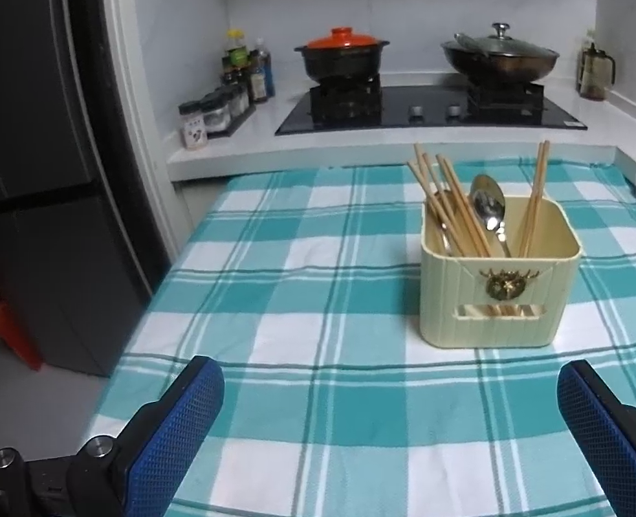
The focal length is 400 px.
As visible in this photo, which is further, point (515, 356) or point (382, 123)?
point (382, 123)

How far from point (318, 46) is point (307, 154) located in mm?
322

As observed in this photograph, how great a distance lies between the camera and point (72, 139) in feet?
2.587

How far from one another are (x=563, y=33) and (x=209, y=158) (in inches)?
46.11

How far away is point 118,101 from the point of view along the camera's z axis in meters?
0.711

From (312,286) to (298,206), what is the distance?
22.2cm

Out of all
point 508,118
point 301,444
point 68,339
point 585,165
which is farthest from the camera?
point 68,339

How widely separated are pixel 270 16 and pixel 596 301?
123.1 cm

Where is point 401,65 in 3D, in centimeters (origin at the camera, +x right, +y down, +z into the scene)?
(25.5, -63.5, 118.0)

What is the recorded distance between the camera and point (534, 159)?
71.7 centimetres

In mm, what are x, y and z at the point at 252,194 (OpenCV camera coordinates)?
(-130, -124, 773)

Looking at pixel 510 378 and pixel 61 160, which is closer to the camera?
pixel 510 378

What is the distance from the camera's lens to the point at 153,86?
0.779 m

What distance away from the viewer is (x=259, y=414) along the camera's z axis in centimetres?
37.8

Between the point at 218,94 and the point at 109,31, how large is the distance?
353 mm

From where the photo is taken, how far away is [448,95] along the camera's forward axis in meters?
1.027

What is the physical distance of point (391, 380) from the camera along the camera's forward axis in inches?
15.33

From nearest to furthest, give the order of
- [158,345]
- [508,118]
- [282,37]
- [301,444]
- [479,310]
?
1. [301,444]
2. [479,310]
3. [158,345]
4. [508,118]
5. [282,37]

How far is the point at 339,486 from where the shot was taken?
30.4 centimetres

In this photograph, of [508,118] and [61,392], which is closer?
[508,118]

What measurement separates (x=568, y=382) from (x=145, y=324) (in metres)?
0.521

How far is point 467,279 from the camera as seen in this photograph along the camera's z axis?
0.348 meters

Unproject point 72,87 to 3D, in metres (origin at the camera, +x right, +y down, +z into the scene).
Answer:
(-0.568, -0.365, 0.710)
